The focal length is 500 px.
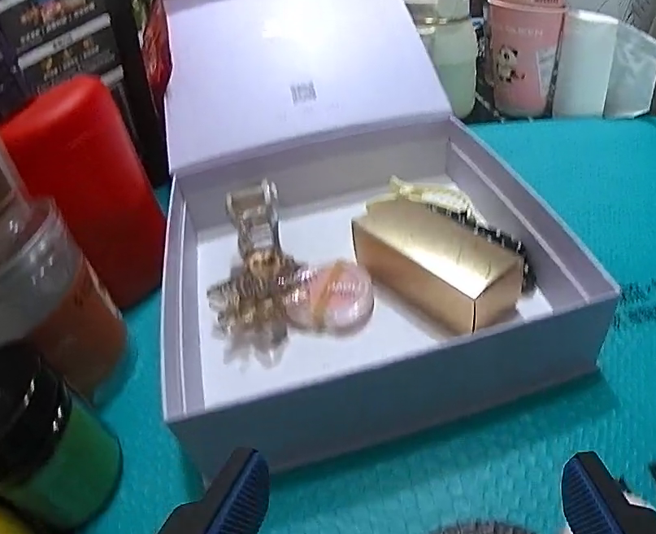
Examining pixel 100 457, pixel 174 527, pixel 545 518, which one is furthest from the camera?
pixel 100 457

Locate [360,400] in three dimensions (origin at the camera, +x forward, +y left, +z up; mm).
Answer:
(212, -14, -58)

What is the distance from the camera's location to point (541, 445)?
217 millimetres

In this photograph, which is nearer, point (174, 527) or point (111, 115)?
point (174, 527)

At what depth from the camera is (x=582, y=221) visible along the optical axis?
0.346 m

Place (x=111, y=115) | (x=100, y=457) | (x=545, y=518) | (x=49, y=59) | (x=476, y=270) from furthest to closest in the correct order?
(x=49, y=59), (x=111, y=115), (x=476, y=270), (x=100, y=457), (x=545, y=518)

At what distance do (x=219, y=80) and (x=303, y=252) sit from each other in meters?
0.166

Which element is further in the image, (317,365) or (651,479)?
(317,365)

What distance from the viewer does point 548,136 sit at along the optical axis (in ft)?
1.457

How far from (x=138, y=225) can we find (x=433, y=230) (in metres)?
0.197

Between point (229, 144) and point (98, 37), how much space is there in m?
0.155

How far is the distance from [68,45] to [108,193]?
15.5cm

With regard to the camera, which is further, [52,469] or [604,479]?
[52,469]

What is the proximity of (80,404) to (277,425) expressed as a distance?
10.6 centimetres

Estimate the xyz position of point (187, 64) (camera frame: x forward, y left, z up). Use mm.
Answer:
(394, 125, 174)

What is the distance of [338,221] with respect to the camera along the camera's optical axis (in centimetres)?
37.7

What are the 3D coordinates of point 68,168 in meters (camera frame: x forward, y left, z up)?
(0.273, 0.160, 0.063)

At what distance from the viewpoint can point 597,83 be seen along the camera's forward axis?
0.461 metres

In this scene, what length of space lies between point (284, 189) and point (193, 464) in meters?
0.229

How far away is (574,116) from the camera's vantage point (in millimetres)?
492

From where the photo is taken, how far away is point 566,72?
1.540 feet

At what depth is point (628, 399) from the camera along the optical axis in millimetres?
226

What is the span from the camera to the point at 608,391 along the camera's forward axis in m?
0.233
